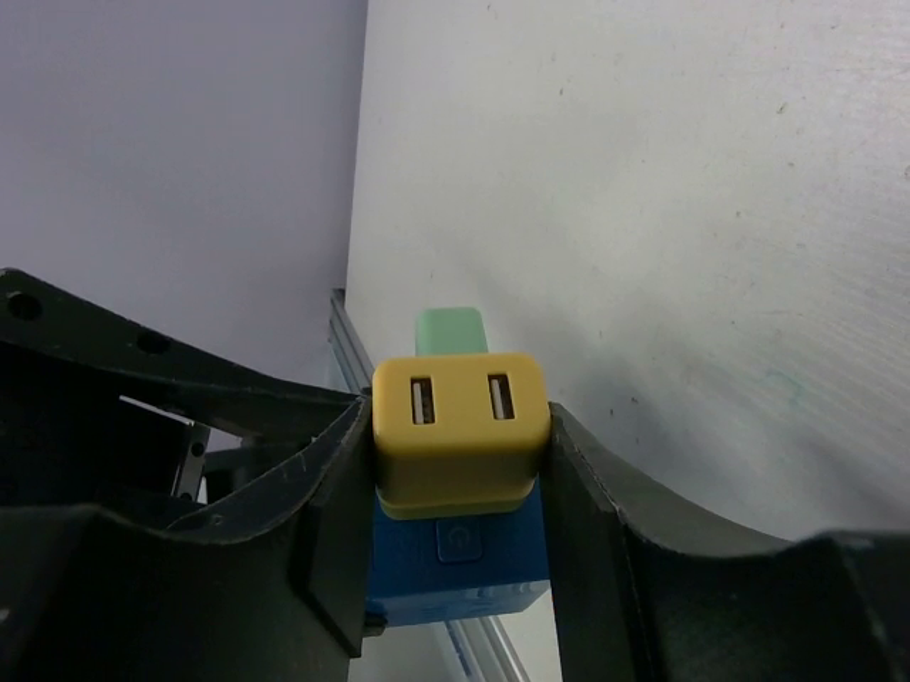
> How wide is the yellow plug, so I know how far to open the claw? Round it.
4cm
